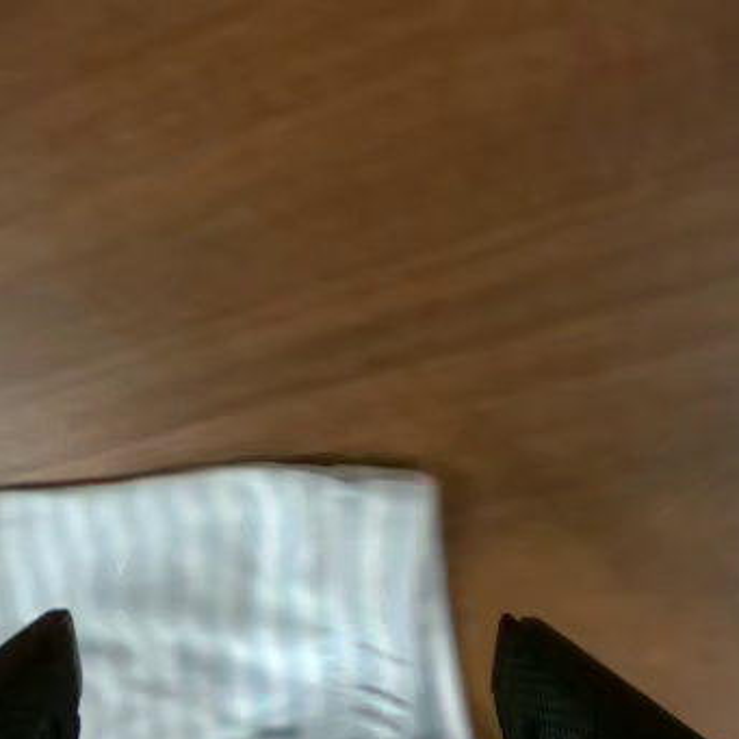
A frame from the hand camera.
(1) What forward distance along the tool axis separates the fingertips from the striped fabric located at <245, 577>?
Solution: That'd be 7.7cm.
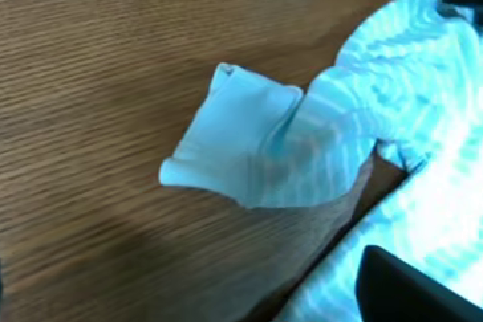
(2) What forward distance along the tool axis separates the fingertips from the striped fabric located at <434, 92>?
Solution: That'd be 13.7cm.
